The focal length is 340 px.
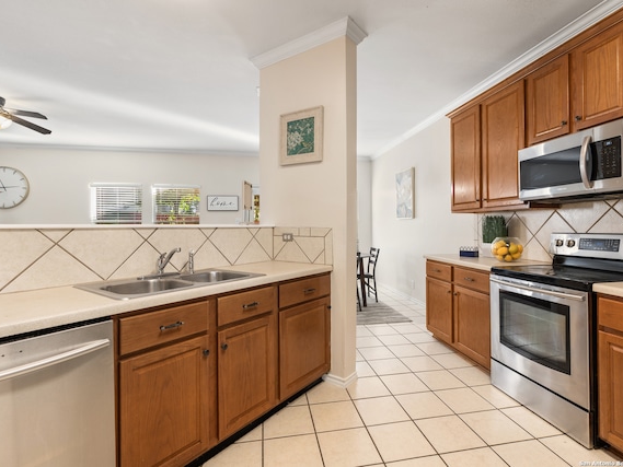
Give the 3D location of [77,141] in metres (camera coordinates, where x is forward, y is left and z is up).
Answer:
(5.91, 4.01, 1.58)

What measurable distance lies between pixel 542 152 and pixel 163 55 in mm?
3142

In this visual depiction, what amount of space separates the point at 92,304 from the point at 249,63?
2.57 m

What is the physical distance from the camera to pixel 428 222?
456 centimetres

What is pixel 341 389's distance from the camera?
94.2 inches

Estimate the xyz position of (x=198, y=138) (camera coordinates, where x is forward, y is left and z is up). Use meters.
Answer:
(5.76, 1.90, 1.61)

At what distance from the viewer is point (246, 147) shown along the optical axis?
6359 millimetres

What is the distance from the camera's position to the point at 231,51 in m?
2.87

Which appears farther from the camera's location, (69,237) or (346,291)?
(346,291)

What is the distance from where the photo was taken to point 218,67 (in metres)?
3.17

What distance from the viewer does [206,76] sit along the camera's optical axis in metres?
3.37

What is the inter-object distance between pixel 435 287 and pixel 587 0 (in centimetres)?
236

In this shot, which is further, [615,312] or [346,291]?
[346,291]

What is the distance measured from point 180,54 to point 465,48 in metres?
2.40

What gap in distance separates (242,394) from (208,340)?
1.32 ft

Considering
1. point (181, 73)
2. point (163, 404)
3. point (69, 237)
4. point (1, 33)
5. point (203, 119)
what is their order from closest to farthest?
point (163, 404)
point (69, 237)
point (1, 33)
point (181, 73)
point (203, 119)

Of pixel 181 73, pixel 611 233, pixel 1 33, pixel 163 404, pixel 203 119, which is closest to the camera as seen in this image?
pixel 163 404

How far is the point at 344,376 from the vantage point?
2432mm

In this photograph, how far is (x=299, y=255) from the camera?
2.66 metres

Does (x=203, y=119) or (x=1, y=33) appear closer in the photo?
(x=1, y=33)

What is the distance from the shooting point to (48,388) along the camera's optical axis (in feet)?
3.74

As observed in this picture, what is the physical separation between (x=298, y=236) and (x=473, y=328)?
1580mm

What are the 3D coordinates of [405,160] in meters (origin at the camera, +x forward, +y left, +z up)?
(5.26, -1.49, 1.16)
